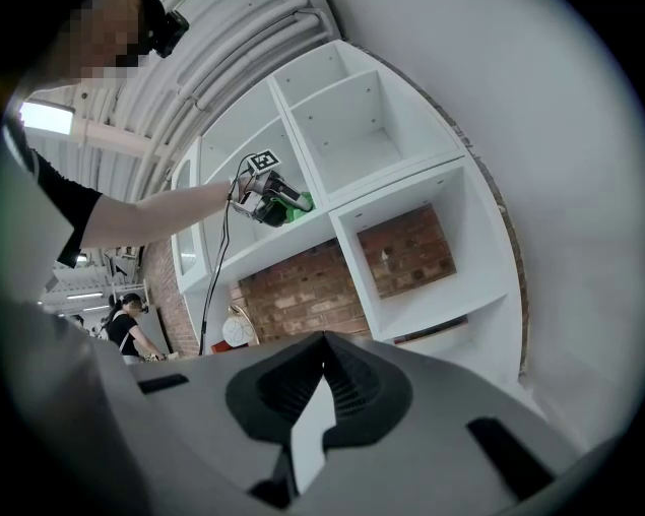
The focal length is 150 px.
Euclidean pixel (x=399, y=189)–pixel (x=316, y=199) (millimeters):
155
sensor-to-pixel (x=455, y=260) distance (millimeters):
370
pixel (x=316, y=199) camera distance (millimeters):
290
d(pixel (x=455, y=260), pixel (x=244, y=285)) (millimeters):
955
farther from lens, pixel (x=399, y=189) or pixel (x=412, y=255):
pixel (x=412, y=255)
distance pixel (x=199, y=163) to pixel (x=412, y=255) (millimeters):
911
pixel (x=319, y=233) depth (from camera) (millimeters):
415
